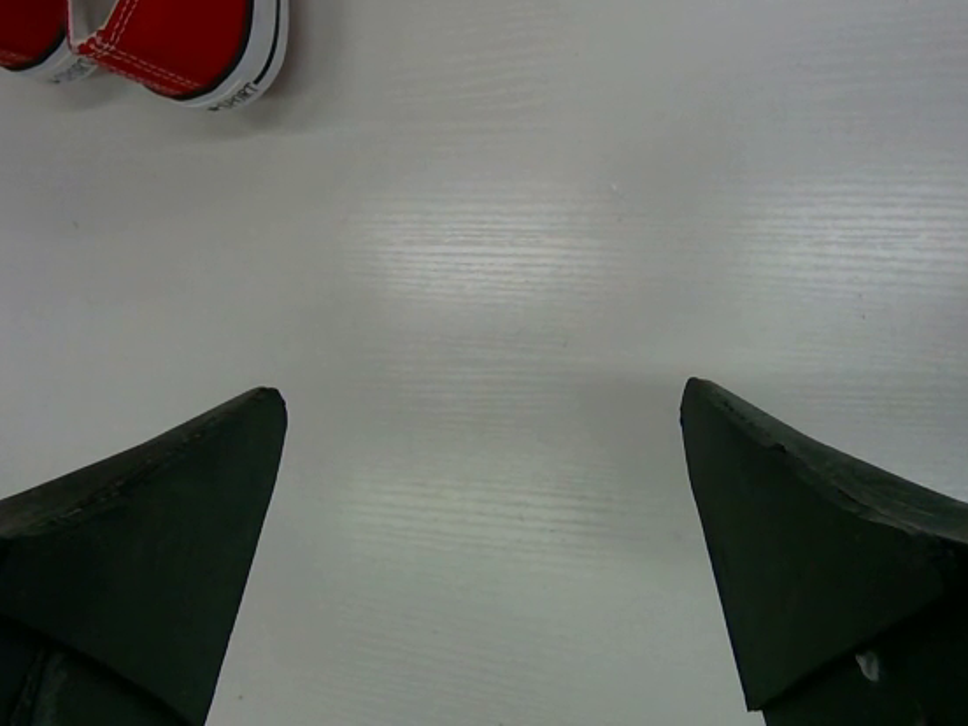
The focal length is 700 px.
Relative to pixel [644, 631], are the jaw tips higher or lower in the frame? higher
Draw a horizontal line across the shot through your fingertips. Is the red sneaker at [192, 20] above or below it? above
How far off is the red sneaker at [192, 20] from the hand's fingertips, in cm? 19.4 centimeters
